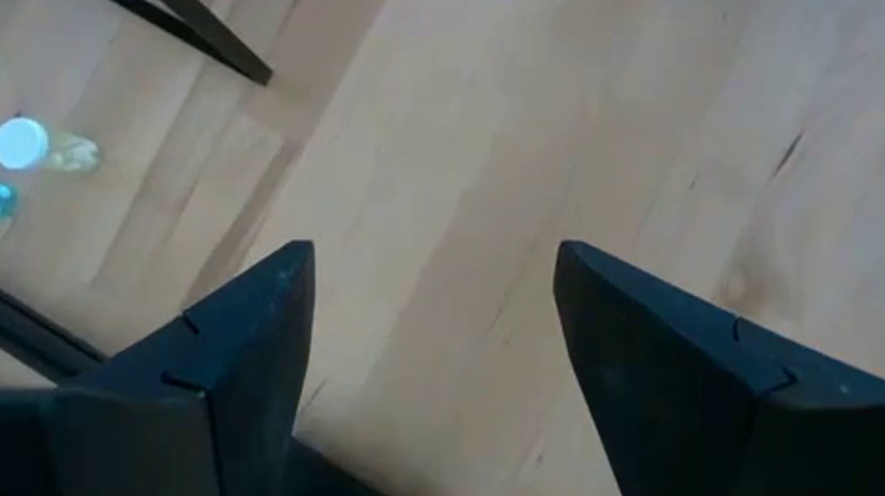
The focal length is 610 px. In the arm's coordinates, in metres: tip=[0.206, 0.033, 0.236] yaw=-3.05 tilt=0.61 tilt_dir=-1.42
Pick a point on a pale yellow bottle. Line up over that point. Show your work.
Pale yellow bottle: at (33, 146)
Going straight down, the gripper lands at: (411, 318)
Error right in the picture ≈ -0.192 m
Error up in the picture ≈ 0.083 m
Picture right, in the arm's axes = (cos(yaw), sin(yaw)) = (cos(-3.05), sin(-3.05)) = (-0.996, -0.091)
Picture up, in the arm's axes = (-sin(yaw), cos(yaw)) = (0.091, -0.996)
Move = error right × picture right + error up × picture up = -0.192 × (-0.996, -0.091) + 0.083 × (0.091, -0.996) = (0.199, -0.065) m
Goal = tip + move = (0.206, 0.033) + (0.199, -0.065) = (0.405, -0.032) m
Length of the move = √(0.199² + (-0.065)²) = 0.209 m
Lined up already (within 0.02 m)? 0.209 ≥ 0.02, so no
